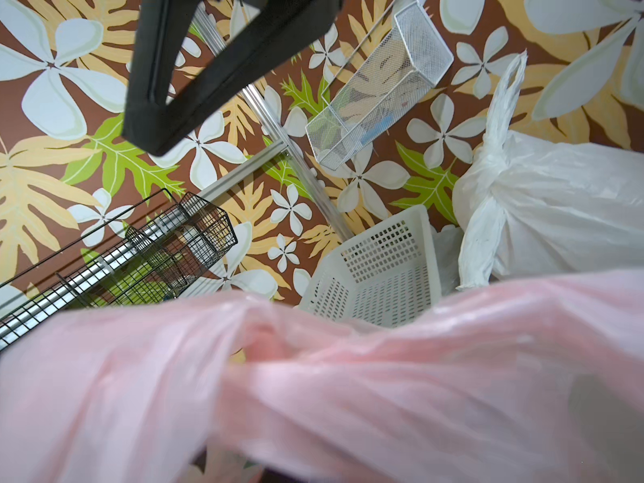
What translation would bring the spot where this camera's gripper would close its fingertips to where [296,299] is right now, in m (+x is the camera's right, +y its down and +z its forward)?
(-0.067, 0.098, 0.638)

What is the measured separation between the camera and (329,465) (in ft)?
0.208

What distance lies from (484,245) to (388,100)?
27.1 cm

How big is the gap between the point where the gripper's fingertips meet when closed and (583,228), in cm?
33.3

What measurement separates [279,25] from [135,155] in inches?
24.13

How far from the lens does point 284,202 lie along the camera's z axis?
0.779 m

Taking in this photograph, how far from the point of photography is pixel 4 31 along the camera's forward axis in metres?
0.447

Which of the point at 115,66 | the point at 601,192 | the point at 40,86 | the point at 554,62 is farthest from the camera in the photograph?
the point at 115,66

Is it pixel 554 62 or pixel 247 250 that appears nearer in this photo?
pixel 554 62

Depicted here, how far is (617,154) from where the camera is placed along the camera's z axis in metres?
0.293

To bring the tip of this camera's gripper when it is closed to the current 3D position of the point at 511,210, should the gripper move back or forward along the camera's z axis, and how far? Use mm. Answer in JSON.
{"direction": "forward", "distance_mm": 236}

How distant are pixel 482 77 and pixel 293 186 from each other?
19.85 inches

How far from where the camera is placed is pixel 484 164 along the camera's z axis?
1.230 ft

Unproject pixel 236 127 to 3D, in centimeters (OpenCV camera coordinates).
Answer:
(-23.6, -29.2, 72.5)

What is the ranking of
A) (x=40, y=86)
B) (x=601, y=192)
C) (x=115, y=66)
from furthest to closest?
(x=115, y=66)
(x=40, y=86)
(x=601, y=192)

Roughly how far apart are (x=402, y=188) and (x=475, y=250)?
1.354 feet

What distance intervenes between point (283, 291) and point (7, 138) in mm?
589

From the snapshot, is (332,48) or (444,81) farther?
(332,48)

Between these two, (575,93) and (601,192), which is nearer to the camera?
(601,192)

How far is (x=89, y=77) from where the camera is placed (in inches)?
20.43

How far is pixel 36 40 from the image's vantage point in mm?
473

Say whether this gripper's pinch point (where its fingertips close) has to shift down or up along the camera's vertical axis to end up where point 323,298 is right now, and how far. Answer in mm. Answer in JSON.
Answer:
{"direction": "down", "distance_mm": 62}

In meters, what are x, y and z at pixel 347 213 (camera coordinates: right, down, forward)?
(0.077, -0.083, 0.854)

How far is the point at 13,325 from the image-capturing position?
0.373m

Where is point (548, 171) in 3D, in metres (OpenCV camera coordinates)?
(0.243, -0.071, 0.305)

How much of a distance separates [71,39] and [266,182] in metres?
0.474

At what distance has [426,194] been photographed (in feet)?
2.204
